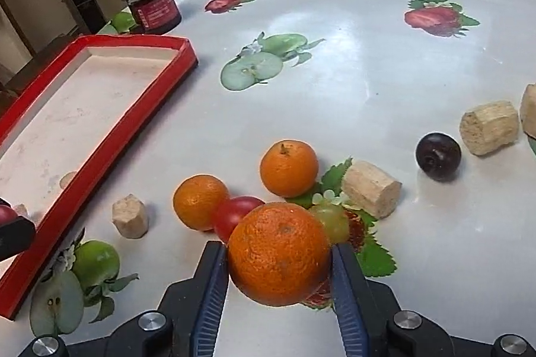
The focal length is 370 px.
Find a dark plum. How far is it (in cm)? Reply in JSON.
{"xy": [436, 152], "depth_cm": 19.4}
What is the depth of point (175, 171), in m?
0.264
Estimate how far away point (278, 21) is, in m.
0.376
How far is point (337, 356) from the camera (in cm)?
15.6
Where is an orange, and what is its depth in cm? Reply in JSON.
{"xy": [278, 248], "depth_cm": 10.8}
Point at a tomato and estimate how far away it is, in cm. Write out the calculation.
Location: (222, 222)
Edge pixels: (215, 232), (249, 196)
Apparent size = √((249 - 215)² + (232 - 196)²) = 50 px
Real size ≈ 2.8 cm
Depth = focal length · real size / apparent size = 370 · 2.8 / 50 = 20.7 cm
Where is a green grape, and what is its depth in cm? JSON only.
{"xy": [334, 219], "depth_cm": 18.4}
